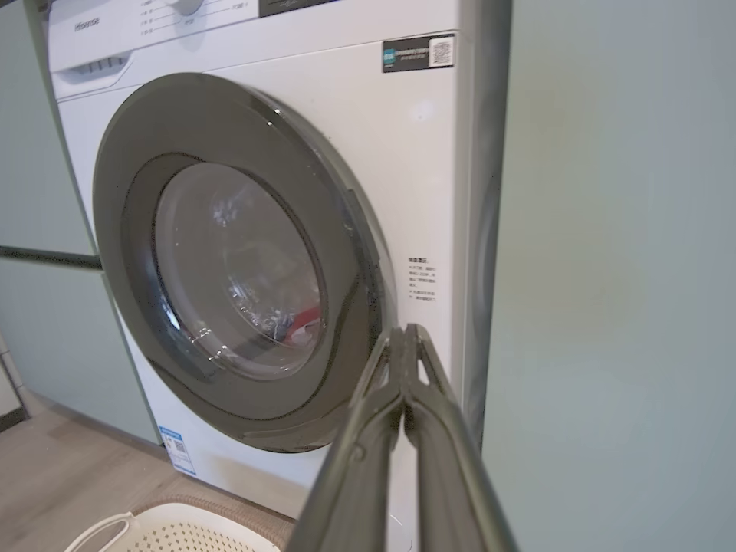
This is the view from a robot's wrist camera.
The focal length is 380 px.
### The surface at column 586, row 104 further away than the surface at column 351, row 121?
no

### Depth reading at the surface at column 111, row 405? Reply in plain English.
Depth: 83.2cm.

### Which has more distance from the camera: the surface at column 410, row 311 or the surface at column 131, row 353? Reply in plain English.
The more distant is the surface at column 131, row 353.

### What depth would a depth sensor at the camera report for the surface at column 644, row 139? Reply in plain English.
The depth is 27.0cm.

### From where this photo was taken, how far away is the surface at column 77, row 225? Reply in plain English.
Approximately 65.1cm.

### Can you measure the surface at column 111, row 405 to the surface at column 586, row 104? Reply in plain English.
99.9cm or so.

